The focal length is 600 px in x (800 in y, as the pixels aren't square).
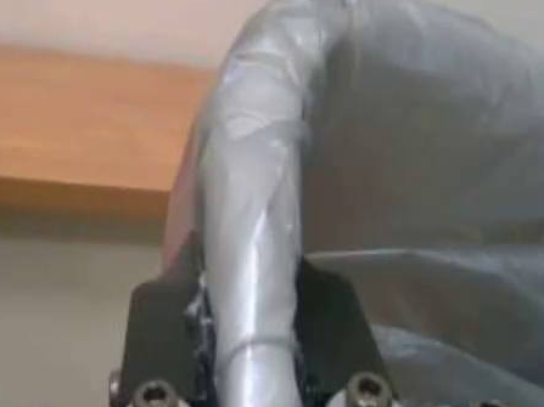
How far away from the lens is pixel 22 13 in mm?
593

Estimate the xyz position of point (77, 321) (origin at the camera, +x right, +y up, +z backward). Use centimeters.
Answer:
(-12.0, -5.5, -35.1)

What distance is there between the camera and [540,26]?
2.549 ft

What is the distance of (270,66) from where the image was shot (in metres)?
0.141

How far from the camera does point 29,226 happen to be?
12.85 inches

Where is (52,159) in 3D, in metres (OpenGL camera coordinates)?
(-0.129, 0.019, -0.336)

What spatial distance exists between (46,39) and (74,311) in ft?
1.101

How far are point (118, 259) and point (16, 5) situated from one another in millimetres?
348

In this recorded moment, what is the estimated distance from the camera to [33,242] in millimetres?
330

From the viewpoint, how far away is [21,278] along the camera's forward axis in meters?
0.334

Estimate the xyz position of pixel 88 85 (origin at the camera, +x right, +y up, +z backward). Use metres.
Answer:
(-0.160, 0.077, -0.500)

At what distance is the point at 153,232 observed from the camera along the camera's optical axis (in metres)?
0.349

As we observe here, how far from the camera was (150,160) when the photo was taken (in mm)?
366

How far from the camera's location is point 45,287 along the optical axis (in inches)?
13.37

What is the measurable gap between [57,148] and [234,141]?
256mm
